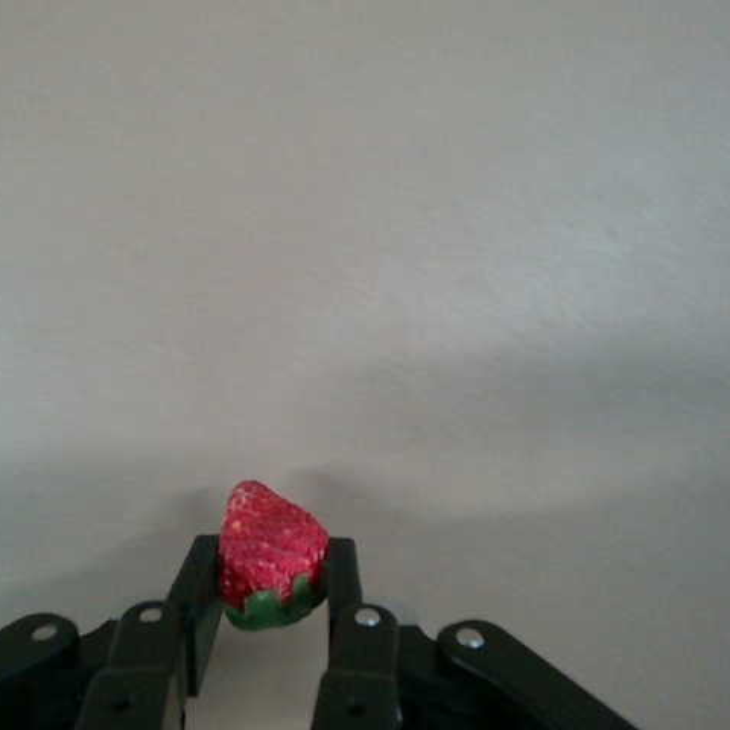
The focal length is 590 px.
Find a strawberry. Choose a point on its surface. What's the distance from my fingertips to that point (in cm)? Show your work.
Where the fingertips would meet: pixel (273, 594), depth ≈ 16.4 cm
Strawberry: pixel (272, 546), depth ≈ 14.2 cm
Ahead = object depth - fingertip depth = 14.2 - 16.4 = -2.2 cm
Right of the fingertips ≈ 0.1 cm
Down from the fingertips ≈ -2.0 cm
Total distance = √(ahead² + right² + down²) = √((-2.2)² + 0.1² + (-2.0)²) = 3.0 cm
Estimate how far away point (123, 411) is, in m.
0.19
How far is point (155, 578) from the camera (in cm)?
18.9
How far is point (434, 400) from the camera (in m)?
0.20
